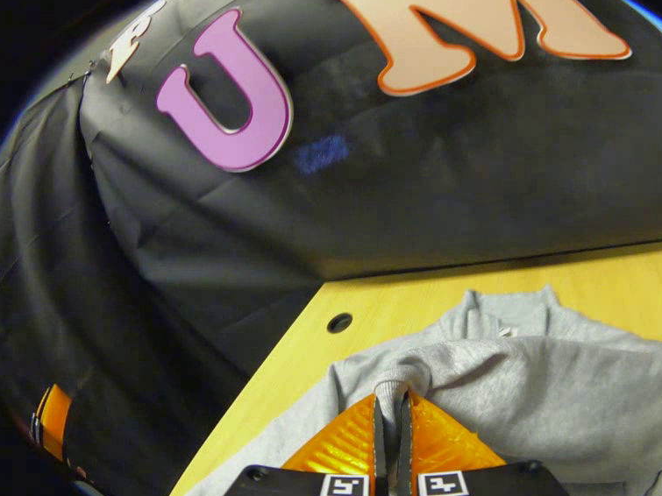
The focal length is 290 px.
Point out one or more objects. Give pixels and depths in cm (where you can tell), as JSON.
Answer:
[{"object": "black cloth wall", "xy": [488, 182], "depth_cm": 32.2}, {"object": "grey sleeve", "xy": [444, 370]}, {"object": "grey garment", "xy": [602, 411]}]

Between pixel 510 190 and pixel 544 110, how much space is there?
13.7 cm

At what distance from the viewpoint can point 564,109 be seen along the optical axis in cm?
20.7

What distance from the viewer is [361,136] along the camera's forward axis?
1.201ft

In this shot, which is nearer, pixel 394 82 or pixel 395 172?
pixel 394 82

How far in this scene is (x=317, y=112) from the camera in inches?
14.41

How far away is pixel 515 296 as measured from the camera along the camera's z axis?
1.055ft

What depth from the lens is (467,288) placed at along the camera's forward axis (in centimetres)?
38.0

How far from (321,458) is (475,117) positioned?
0.38m

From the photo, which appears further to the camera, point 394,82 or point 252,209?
point 252,209

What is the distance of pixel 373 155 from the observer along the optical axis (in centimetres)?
37.8

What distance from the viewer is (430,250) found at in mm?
439

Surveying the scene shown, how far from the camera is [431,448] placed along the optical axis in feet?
0.23

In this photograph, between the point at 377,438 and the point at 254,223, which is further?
the point at 254,223

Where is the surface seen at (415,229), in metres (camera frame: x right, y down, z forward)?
(0.131, -0.035, 0.428)

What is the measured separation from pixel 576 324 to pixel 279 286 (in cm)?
55.9

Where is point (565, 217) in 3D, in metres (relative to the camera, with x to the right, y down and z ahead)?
(0.311, -0.059, 0.282)

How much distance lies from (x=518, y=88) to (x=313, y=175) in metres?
0.33
